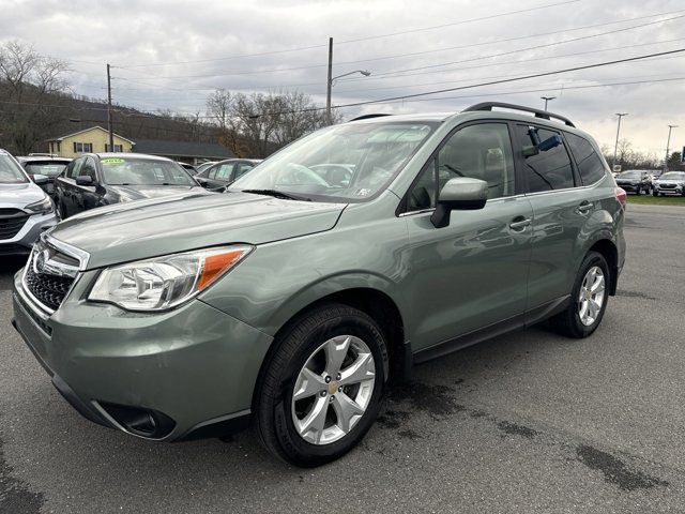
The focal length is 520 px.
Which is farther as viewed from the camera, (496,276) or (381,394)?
(496,276)

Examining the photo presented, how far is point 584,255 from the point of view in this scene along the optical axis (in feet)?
13.7

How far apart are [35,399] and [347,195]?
7.40 ft

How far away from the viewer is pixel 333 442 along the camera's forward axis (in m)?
2.52

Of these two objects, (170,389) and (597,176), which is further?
(597,176)

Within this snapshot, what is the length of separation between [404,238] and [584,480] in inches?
56.4

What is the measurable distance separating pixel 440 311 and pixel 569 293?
1679mm

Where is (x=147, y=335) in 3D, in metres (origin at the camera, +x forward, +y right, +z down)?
(1.96, -0.74, 0.30)

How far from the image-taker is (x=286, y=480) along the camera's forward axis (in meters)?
2.41

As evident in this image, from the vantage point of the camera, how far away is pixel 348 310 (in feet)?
8.04

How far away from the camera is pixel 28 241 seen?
599cm

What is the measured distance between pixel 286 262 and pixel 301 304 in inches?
7.5

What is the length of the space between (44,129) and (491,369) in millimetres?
67538

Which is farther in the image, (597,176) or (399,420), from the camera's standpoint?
(597,176)

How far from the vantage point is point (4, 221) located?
19.5 ft

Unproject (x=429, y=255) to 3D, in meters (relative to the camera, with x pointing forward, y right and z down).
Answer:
(2.79, 0.47, -0.01)

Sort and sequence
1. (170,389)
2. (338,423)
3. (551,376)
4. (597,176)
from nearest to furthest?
(170,389) < (338,423) < (551,376) < (597,176)

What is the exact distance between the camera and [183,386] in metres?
2.01

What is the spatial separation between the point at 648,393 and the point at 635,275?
4392mm

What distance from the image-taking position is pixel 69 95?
60.1m

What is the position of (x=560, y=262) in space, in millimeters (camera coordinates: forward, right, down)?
(3848, 1614, 44)

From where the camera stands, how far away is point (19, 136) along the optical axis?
57.5 meters

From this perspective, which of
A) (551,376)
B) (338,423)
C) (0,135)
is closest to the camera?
(338,423)
